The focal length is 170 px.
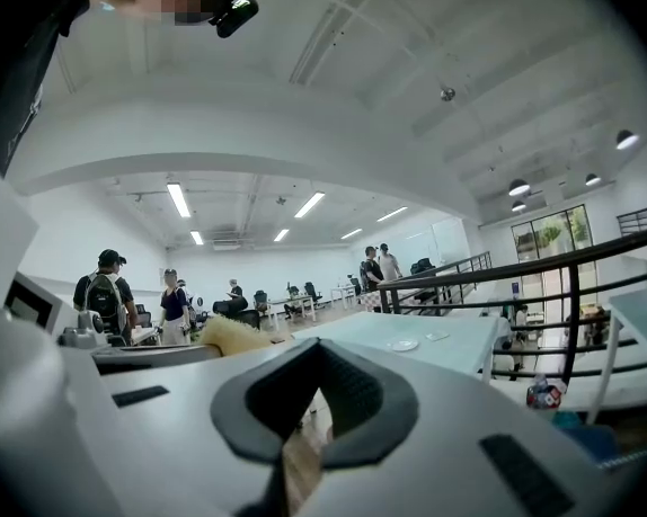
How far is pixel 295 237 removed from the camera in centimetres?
568.8

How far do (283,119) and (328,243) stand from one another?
4.57m

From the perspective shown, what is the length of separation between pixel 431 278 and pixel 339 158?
139.7 cm

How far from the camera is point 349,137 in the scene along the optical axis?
171.9 cm

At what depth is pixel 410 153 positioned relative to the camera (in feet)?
8.06

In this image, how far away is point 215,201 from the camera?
3.34 m

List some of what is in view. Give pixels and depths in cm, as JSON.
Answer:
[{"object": "table", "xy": [444, 355], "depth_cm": 55.4}, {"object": "sponge", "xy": [236, 337], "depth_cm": 12.8}]

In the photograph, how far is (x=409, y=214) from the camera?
16.465 feet

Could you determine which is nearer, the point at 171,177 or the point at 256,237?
the point at 171,177

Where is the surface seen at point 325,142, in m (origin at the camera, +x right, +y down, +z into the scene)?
(0.017, -1.160, 1.512)

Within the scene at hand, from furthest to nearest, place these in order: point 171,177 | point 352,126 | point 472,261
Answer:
point 472,261, point 171,177, point 352,126

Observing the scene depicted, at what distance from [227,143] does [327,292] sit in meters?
5.30

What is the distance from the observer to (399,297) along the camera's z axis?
72.54 inches

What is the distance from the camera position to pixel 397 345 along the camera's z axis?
2.514ft

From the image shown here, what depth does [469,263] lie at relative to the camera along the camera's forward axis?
3.53m

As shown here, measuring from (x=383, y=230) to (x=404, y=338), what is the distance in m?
5.09

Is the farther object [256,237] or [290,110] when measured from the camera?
[256,237]

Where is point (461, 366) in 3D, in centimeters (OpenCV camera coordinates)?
(48.6, 38.2, 44.4)
